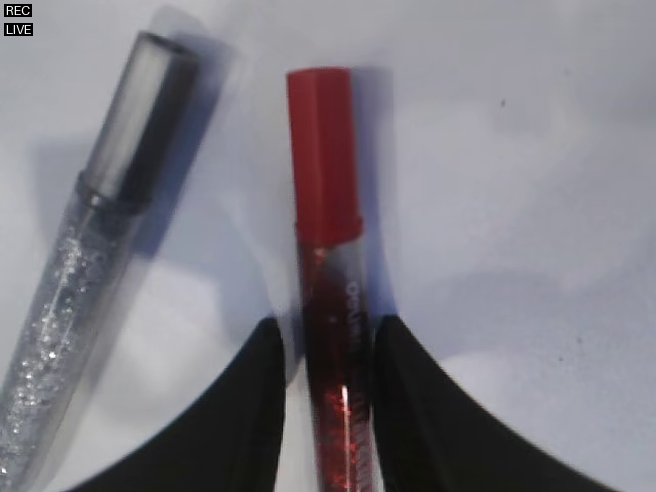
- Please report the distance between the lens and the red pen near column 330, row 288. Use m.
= 0.100
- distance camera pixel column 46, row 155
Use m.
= 0.105
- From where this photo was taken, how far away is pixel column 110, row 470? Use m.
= 0.065
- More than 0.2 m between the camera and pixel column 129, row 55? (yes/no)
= no
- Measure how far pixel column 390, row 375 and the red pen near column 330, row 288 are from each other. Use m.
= 0.020
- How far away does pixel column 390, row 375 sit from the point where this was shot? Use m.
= 0.095
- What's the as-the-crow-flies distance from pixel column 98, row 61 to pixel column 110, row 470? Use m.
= 0.073
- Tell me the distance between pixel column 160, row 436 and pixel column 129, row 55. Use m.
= 0.065
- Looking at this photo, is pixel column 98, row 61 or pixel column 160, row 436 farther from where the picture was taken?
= pixel column 98, row 61
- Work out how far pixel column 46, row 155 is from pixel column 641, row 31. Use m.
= 0.118
